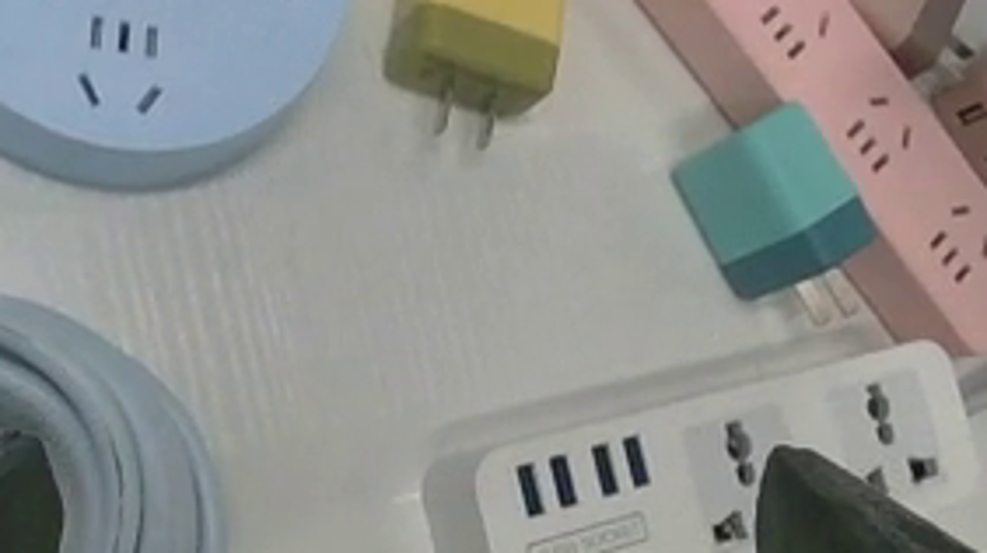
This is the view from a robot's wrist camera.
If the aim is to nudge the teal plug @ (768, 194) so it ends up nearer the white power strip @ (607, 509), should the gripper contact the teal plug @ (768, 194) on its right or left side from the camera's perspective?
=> right
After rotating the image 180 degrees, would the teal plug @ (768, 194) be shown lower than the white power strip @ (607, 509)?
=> yes
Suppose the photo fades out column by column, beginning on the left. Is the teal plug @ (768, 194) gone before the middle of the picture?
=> no
